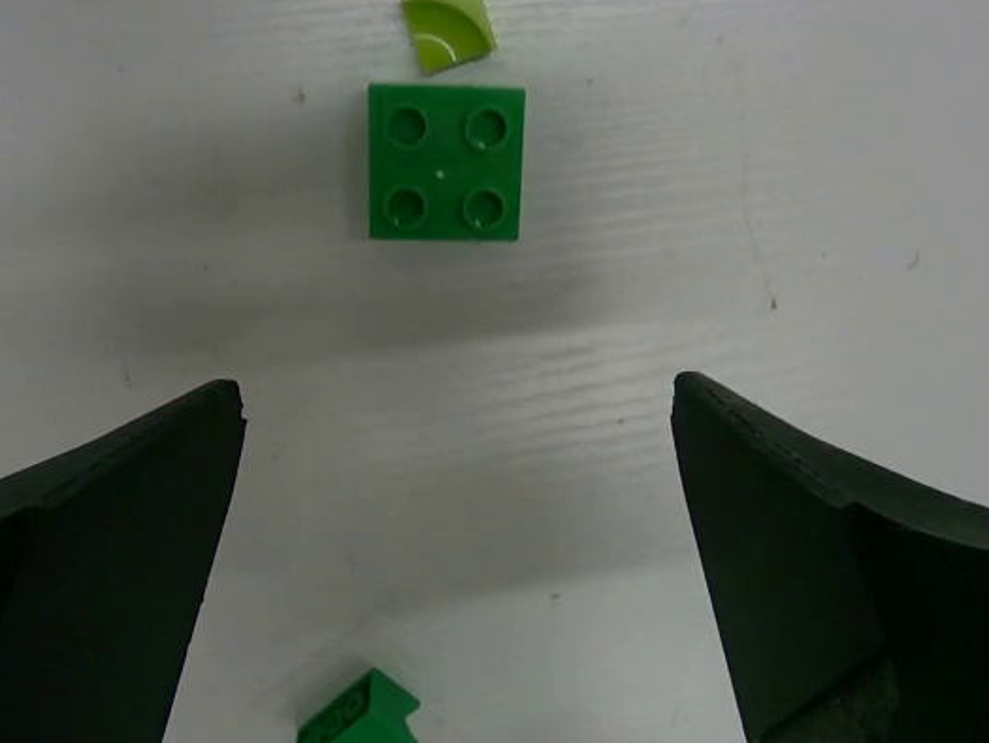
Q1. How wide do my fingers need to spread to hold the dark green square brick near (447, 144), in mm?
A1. 30

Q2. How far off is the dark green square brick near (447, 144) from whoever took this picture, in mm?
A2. 149

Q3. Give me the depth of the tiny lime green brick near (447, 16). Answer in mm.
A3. 151

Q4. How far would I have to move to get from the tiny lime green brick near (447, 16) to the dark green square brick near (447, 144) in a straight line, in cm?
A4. 3

